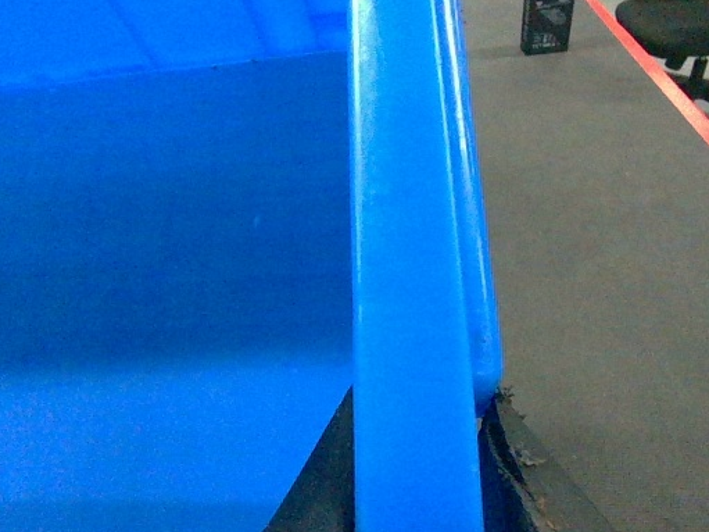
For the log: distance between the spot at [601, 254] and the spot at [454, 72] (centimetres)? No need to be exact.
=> 52 centimeters.
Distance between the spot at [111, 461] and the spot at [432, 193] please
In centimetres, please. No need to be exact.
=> 21 centimeters.
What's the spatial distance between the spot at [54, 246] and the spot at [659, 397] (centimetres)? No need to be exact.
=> 42 centimeters.
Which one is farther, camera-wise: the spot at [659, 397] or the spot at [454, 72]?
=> The spot at [659, 397].
